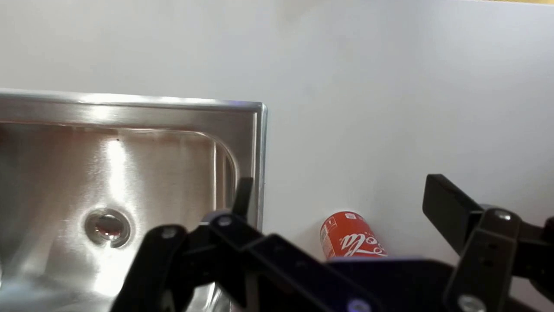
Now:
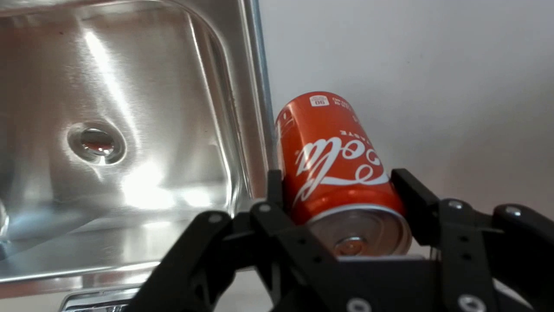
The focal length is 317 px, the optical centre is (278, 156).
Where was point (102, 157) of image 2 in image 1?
[108, 242]
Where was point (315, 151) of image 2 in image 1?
moved
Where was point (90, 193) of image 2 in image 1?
[82, 274]
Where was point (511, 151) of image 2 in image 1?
hidden
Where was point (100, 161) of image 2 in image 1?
[106, 245]
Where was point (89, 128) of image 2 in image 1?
[106, 214]
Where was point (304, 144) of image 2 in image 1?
moved
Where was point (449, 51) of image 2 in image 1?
[399, 197]
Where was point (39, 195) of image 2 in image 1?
[35, 268]
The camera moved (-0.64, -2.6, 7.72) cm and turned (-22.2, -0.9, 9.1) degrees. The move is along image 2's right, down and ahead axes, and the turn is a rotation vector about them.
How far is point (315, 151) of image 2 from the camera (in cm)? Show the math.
In image 1: it moved, so can't triangulate
Estimated depth ~ 15.6 cm
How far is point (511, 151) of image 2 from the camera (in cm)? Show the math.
In image 1: hidden, so can't triangulate
Estimated depth ~ 32.9 cm
